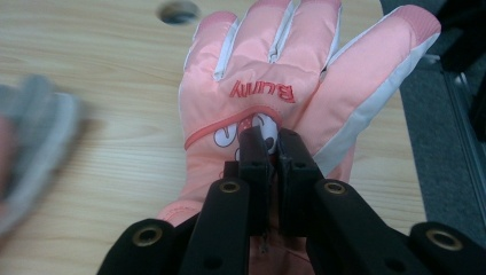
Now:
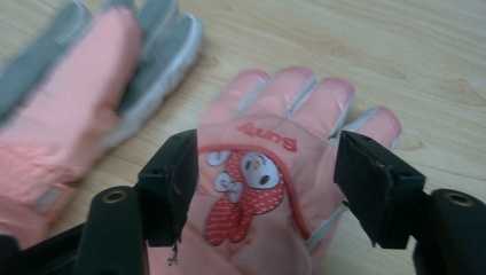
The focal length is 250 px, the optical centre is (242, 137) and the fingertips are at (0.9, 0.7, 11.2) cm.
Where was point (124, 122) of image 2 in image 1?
[13, 205]
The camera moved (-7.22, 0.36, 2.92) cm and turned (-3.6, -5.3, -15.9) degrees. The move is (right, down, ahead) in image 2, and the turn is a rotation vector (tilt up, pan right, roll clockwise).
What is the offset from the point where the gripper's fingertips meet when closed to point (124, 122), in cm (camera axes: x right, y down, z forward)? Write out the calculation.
Same point in image 1: (13, 205)
Lens distortion: small
With the camera's turn undone = (13, 205) rotated by (3.6, 5.3, 15.9) degrees = (47, 128)
Shift in x = 47 - 124 = -77 px
Pixels from centre = 47 - 242 = -195 px
Depth = (focal length * move right - pixels from centre * move ahead) / shift = (250 * (-7.22) - (-195) * 2.92) / (-77) = (-1805 - (-569.4)) / (-77) = -1235.6 / (-77) = 16.0 cm
Right of the camera = (x - centre x) * depth / focal length = (124 - 242) * 16.0 / 250 = -7.6 cm
Down from the camera = (y - centre y) * depth / focal length = (122 - 137) * 16.0 / 250 = -1.0 cm
From the fingertips = (right, down, depth) - fingertips = (-7.6, -1.0, 16.0) - (0.9, 0.7, 11.2) = (-8.5, -1.7, 4.8) cm
Between the fingers? no
